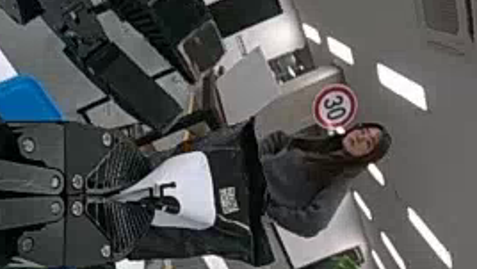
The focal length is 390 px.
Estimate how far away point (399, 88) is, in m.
4.350
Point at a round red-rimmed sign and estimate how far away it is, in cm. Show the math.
Pixel: (335, 102)
Opposite edges: (314, 106), (356, 106)
Size in the image = 356 − 314 = 42 px
Real size ≈ 44.7 cm
Depth = focal length × real size ÷ size in the image = 390 × 44.7 ÷ 42 = 415.1 cm
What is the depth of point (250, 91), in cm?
150.9
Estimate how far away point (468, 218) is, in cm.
394.7
